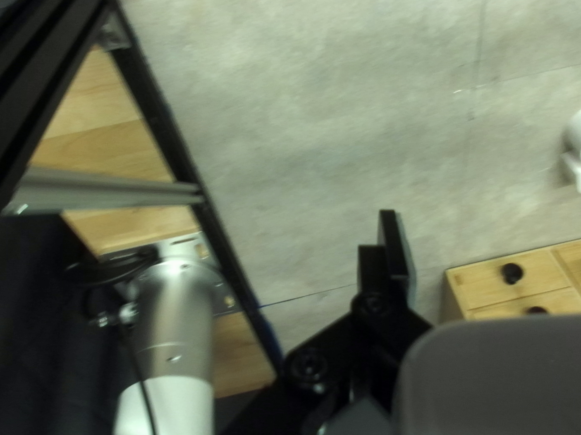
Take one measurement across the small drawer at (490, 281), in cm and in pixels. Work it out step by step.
Real size ≈ 16.8 cm
Opposite edges: (451, 291), (559, 266)
Size in pixels = √((559 - 451)² + (291 - 266)²) = 111 px
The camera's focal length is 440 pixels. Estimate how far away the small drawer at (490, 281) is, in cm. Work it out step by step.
Depth = focal length × real size / size in pixels = 440 × 16.8 / 111 = 66.6 cm
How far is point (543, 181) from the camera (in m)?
0.590
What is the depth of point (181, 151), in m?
0.442
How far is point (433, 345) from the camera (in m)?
0.077
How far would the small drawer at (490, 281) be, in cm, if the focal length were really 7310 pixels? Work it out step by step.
Depth = focal length × real size / size in pixels = 7310 × 16.8 / 111 = 1106.4 cm
